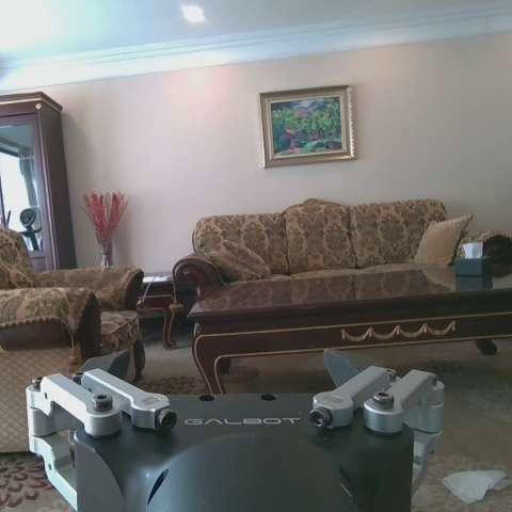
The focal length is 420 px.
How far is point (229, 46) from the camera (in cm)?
357.8
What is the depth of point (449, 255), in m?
2.838
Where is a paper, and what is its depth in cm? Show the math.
Position in the image: (474, 484)
Edges: (446, 488), (507, 485)
Span in pixels = sqrt((507 - 446)**2 + (488 - 485)**2) = 61 px
Physical span ~ 17.1 cm
Distance from the camera = focal length * physical span / span in pixels = 420 * 17.1 / 61 = 117.7 cm
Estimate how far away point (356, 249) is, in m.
3.319
